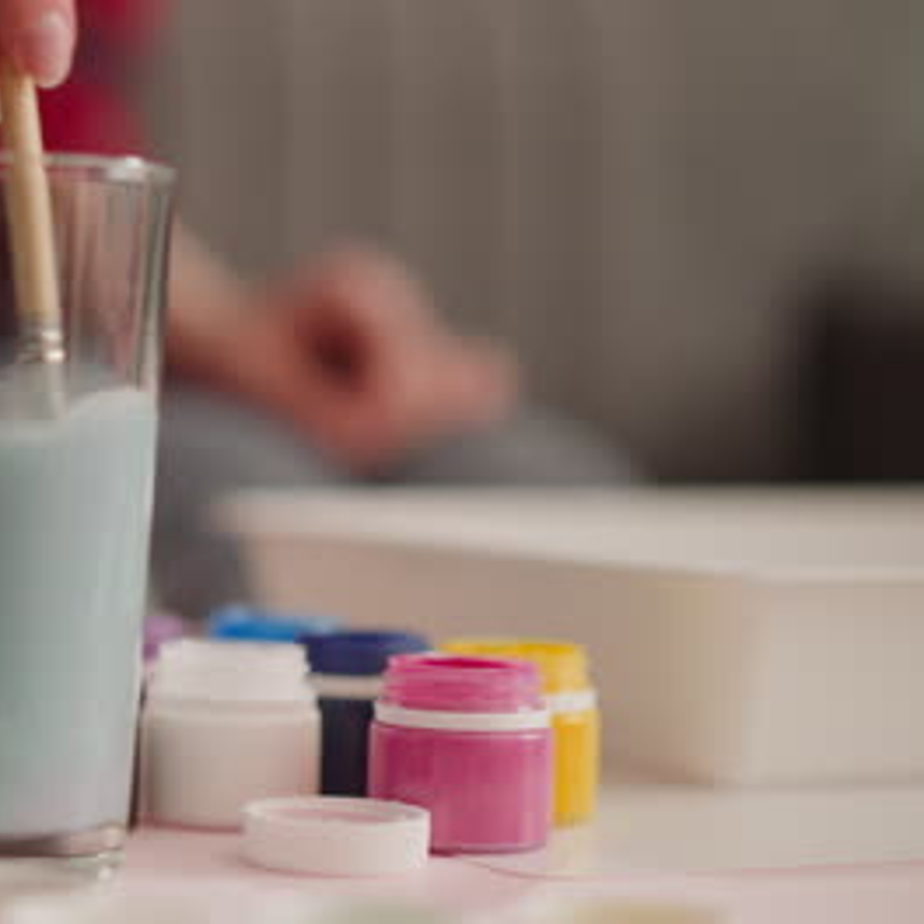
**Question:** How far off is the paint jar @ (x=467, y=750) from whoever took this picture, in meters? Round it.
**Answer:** 0.64 meters

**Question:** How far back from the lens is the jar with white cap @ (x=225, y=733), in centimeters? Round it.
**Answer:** 67 centimeters

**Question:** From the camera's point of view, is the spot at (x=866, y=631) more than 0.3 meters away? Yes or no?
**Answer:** Yes

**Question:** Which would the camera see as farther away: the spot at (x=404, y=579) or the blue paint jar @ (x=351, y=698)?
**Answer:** The spot at (x=404, y=579)

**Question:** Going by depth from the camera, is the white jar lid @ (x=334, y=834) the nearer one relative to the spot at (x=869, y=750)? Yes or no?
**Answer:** Yes

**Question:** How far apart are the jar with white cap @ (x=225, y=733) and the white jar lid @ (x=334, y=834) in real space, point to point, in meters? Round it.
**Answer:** 0.06 meters

